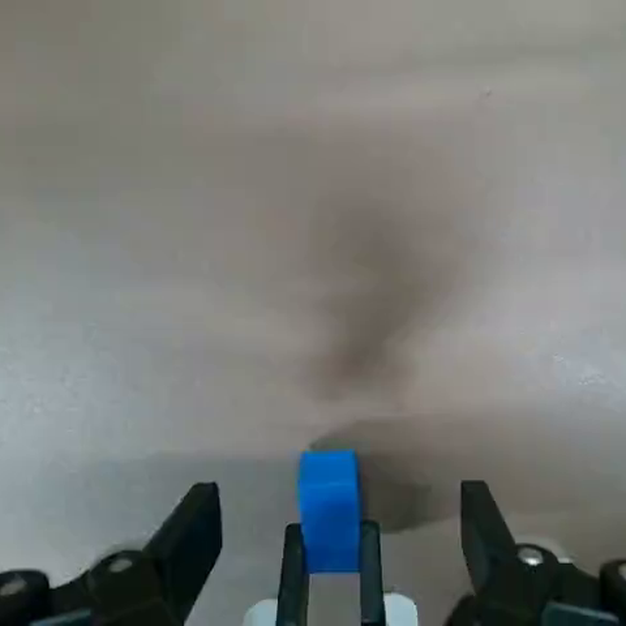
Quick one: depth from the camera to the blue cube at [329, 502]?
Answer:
15 cm
